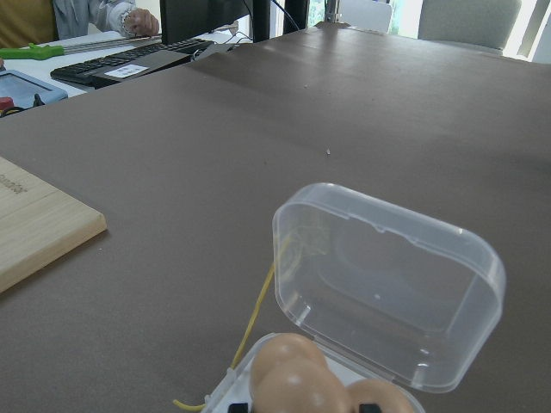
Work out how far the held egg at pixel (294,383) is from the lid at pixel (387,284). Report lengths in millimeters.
About 70 millimeters
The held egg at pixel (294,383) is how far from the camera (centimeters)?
About 16 centimeters
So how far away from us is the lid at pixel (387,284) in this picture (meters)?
About 0.20 meters
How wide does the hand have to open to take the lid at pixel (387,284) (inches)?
About 4 inches
